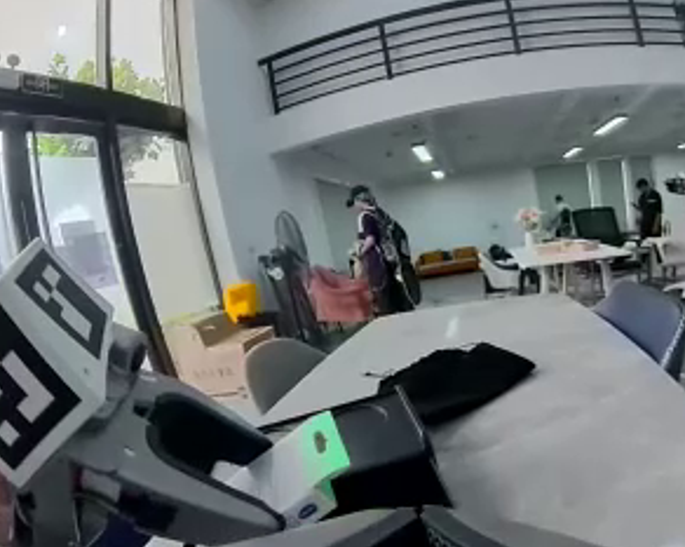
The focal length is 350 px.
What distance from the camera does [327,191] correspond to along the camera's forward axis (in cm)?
549.5

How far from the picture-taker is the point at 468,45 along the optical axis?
11.477ft

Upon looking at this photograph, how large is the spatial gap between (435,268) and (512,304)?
432.8 cm

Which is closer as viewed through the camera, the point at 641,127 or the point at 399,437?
the point at 399,437

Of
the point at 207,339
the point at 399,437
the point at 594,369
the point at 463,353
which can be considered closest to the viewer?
the point at 399,437

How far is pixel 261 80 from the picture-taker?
4.341 metres

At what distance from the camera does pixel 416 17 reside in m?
3.671

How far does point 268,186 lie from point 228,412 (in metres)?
4.235

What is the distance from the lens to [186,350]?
287.1 cm

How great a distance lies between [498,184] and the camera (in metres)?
5.189

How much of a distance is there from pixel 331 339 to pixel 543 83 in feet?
11.538

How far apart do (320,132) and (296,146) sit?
35.2 cm

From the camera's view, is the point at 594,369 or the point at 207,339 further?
the point at 207,339

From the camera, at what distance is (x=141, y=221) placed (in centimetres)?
308.3

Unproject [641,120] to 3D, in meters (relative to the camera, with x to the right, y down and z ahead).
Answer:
(3.770, -2.235, 3.585)

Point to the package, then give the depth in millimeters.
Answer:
(296,454), 211 millimeters

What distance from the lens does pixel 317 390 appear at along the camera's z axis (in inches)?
26.53

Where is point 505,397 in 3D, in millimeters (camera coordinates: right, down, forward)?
(231, 176, 449)
